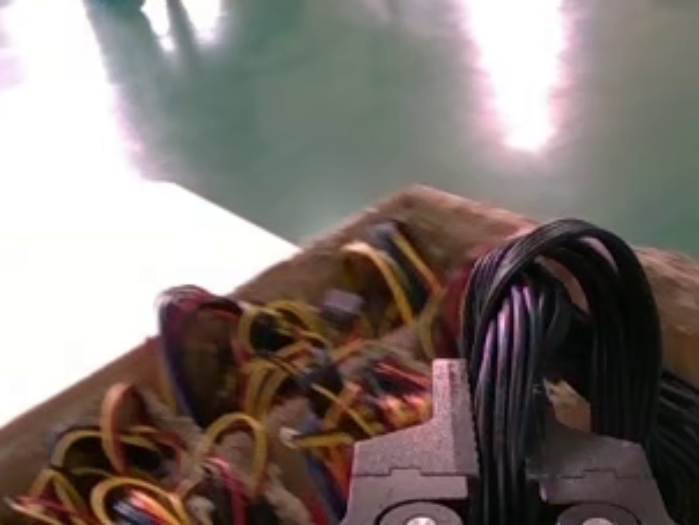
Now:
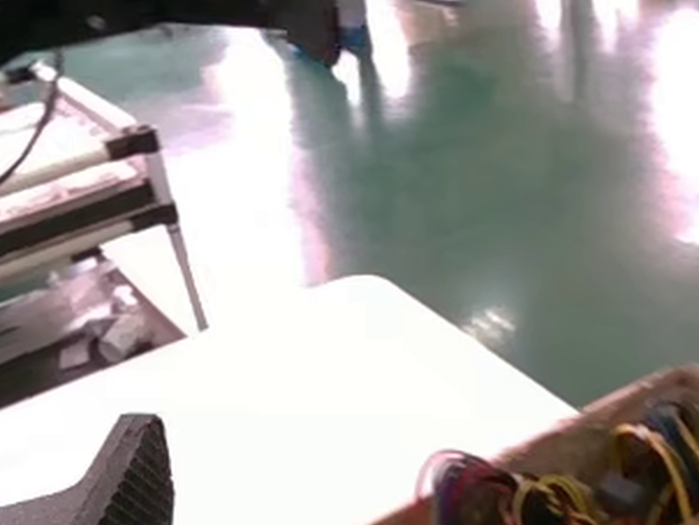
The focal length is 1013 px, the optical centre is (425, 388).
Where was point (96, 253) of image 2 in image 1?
out of view
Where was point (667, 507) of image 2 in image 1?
[394, 318]
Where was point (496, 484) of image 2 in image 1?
[220, 311]
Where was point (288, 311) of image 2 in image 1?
[74, 220]
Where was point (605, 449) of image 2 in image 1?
[335, 274]
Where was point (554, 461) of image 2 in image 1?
[284, 289]
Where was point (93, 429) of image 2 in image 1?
out of view
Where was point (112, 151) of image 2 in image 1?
out of view
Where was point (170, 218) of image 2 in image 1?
out of view
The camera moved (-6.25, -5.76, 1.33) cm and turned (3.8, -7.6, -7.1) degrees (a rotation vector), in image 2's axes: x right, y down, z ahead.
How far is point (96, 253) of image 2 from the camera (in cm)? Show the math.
Match in image 1: out of view, so can't triangulate
Estimated depth ≈ 214.6 cm
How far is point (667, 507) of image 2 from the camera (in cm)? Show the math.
Match in image 1: (394, 318)
Lens distortion: small
Without the rotation = (394, 318) rotated by (-3.8, 7.6, 7.1) degrees = (533, 390)
Disparity in x = 533 − 667 = -134 px
Pixels from centre = 533 − 425 = 108 px
Depth = (focal length × move right − pixels from centre × move ahead) ÷ disparity = (1013 × (-6.25) − 108 × 1.33) ÷ (-134) = (-6331.25 − 143.64) ÷ (-134) = -6474.89 ÷ (-134) = 48.3 cm
